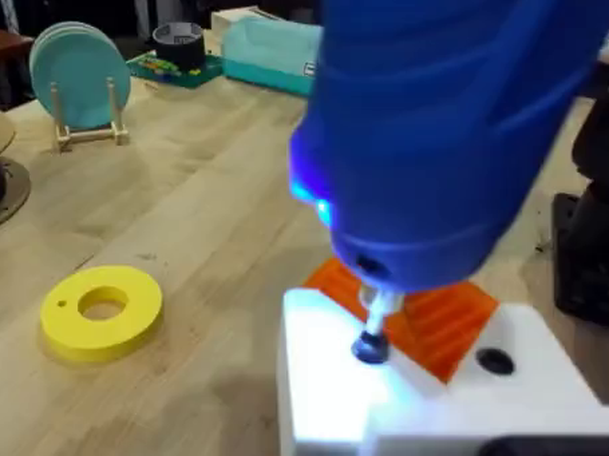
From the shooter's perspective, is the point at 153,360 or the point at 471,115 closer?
the point at 471,115

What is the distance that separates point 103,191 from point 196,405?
288 mm

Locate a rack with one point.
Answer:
(89,137)

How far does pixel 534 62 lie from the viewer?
9.4 cm

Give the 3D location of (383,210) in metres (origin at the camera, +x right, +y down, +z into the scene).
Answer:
(0.018, -0.004, 0.115)

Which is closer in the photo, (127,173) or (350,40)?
(350,40)

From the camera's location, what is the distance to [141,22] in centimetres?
230.3

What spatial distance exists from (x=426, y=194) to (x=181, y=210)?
16.28 inches

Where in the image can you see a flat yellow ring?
[101,308]

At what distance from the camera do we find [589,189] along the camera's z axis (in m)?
0.451

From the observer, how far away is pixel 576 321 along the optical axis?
42.2 centimetres

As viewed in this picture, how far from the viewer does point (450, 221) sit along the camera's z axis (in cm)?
11.4

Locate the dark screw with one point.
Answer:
(372, 347)

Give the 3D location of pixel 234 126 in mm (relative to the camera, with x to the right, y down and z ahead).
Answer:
(-96, -140, 667)

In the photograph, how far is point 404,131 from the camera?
103 mm

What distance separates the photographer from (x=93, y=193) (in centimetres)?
50.4

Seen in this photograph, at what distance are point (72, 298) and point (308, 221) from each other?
0.237m

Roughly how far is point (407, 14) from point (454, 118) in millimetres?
22

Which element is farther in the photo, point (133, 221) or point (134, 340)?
point (133, 221)

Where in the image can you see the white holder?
[427,401]

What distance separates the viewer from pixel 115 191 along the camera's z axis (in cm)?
51.0
